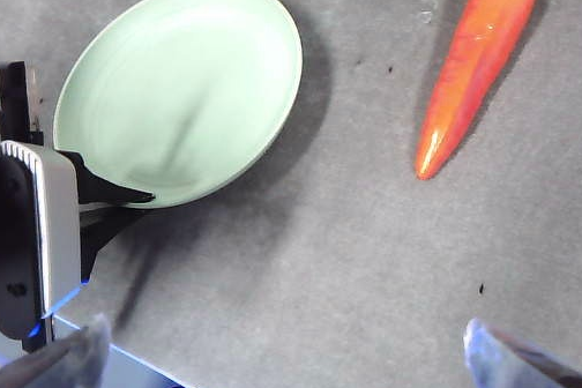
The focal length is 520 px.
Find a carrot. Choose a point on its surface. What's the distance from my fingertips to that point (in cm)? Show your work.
Where the fingertips would meet: pixel (291, 334), depth ≈ 13.4 cm
Carrot: pixel (475, 64), depth ≈ 32.0 cm
Ahead = object depth - fingertip depth = 32.0 - 13.4 = 18.6 cm
Right of the fingertips ≈ 11.2 cm
Down from the fingertips ≈ -13.0 cm
Straight-line distance = √(ahead² + right² + down²) = √(18.6² + 11.2² + (-13.0)²) = 25.3 cm
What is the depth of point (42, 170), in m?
0.229
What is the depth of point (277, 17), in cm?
38.3
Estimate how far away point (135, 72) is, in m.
0.431
